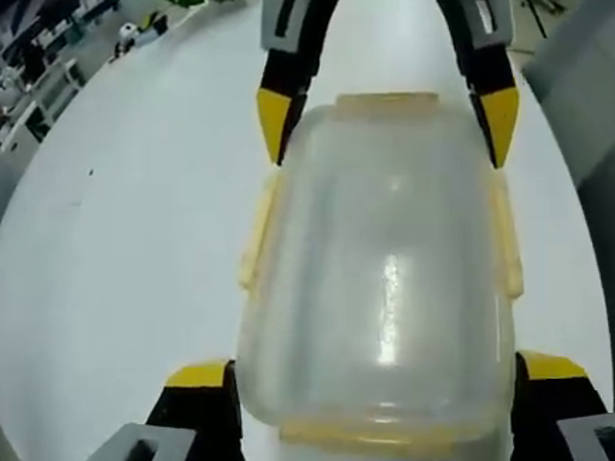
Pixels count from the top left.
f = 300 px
Which is the more faraway one, point (537, 378) or point (588, 345)?
Answer: Point (588, 345)
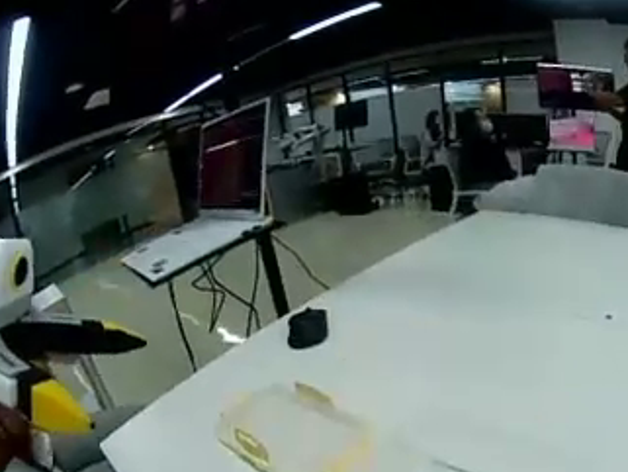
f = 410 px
Which is the more faraway one, point (312, 73) or point (71, 410)?
Answer: Point (312, 73)
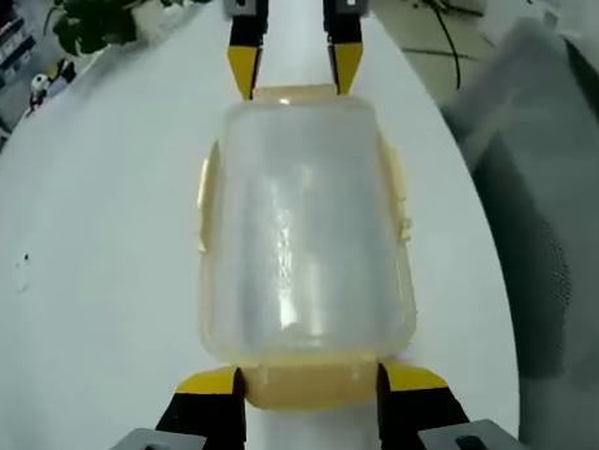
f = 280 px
Which is the more faraway one, point (488, 36) or point (227, 40)?
Answer: Point (488, 36)
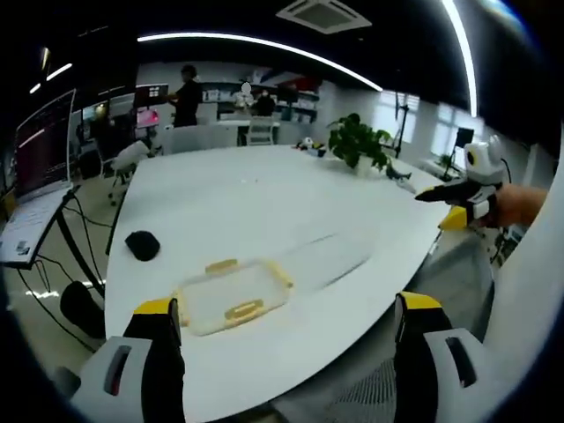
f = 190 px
Which is the more faraway one, point (248, 244) or point (438, 211)?
Answer: Point (438, 211)
